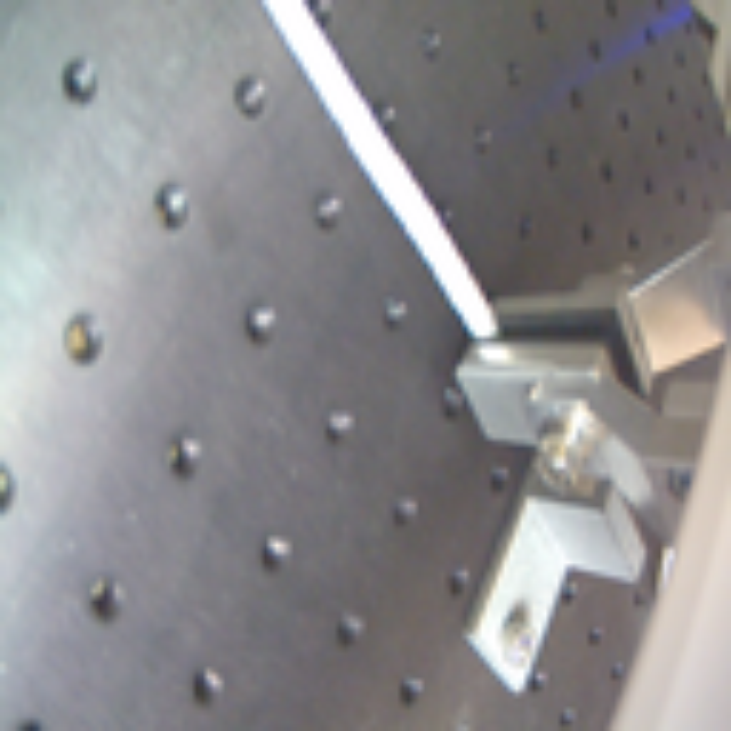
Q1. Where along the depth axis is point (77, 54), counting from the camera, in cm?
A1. Close to 9.7cm.

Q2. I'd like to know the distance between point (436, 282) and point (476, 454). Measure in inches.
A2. Roughly 1.4in.

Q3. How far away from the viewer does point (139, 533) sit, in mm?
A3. The camera is 105mm from point (139, 533).

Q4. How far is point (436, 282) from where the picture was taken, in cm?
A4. Roughly 15.0cm from the viewpoint.

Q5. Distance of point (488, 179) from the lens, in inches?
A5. About 6.4in from the camera.

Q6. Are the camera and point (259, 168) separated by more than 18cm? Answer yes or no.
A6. no

